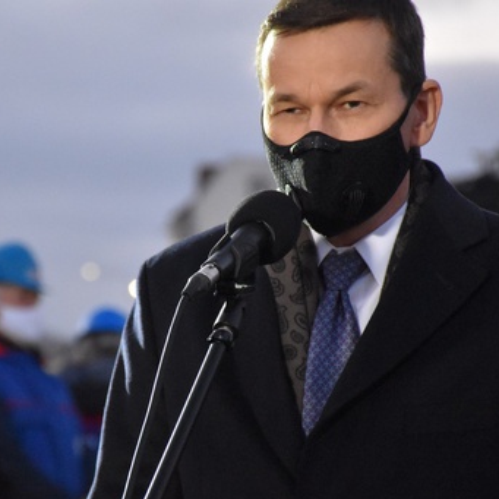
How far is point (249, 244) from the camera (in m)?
5.75
